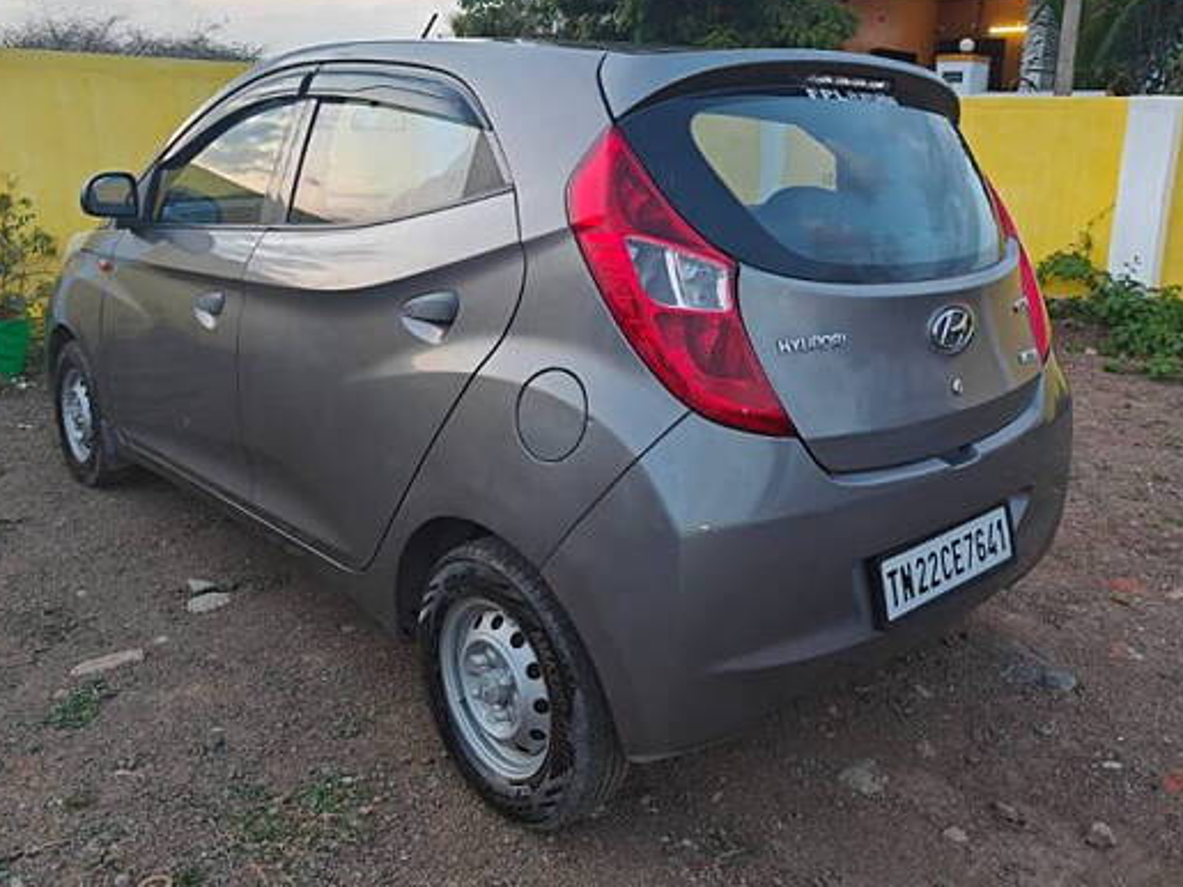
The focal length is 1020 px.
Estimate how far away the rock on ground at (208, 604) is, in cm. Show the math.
Endpoints: (186, 609), (231, 595)
Physical size: about 14.0 cm
Size in pixels = sqrt((231 - 186)^2 + (609 - 595)^2) = 47 px
Depth = focal length * physical size / size in pixels = 1020 * 14.0 / 47 = 303.8 cm
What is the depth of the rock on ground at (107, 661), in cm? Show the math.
Endpoints: (69, 674), (144, 653)
Physical size: about 20.3 cm
Size in pixels = sqrt((144 - 69)^2 + (674 - 653)^2) = 78 px
Depth = focal length * physical size / size in pixels = 1020 * 20.3 / 78 = 265.5 cm
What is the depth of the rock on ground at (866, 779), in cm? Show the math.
Endpoints: (839, 778), (886, 778)
Physical size: about 10.6 cm
Size in pixels = 886 - 839 = 47 px
Depth = focal length * physical size / size in pixels = 1020 * 10.6 / 47 = 230.0 cm
